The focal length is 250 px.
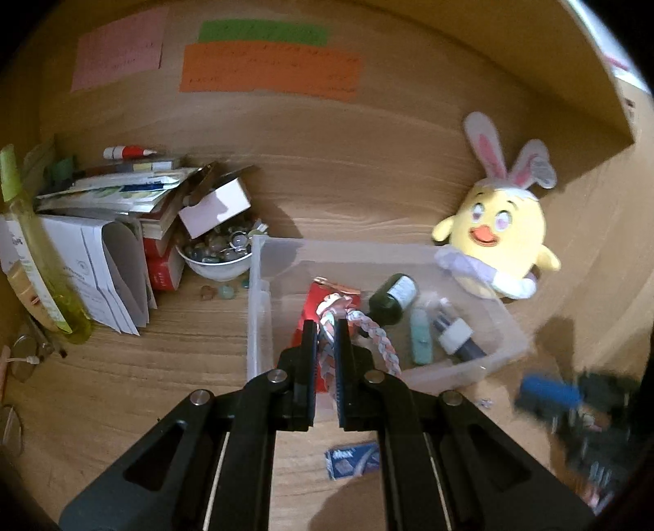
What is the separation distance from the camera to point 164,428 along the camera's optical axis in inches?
1.94

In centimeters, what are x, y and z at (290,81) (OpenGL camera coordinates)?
(-4.1, 20.8, -22.8)

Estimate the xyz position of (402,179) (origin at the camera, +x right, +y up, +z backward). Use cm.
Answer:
(11.1, 12.4, -34.1)

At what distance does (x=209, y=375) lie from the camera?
0.647 ft

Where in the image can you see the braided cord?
(370,333)

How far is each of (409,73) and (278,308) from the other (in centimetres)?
33.4

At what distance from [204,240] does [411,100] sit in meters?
0.309

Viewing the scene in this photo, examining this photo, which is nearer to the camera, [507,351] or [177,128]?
[507,351]

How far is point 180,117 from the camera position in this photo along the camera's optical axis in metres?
0.220

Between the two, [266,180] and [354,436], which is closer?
[354,436]

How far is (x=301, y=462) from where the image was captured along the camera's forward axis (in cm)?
15.3

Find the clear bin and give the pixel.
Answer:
[482, 370]

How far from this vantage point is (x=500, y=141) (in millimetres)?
314

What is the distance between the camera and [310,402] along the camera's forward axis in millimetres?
72

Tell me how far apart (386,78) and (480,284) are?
279 mm

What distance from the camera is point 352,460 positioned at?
15.4 centimetres

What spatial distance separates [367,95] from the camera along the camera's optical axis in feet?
0.836

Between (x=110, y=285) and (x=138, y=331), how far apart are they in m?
0.080

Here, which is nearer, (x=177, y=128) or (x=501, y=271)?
(x=177, y=128)
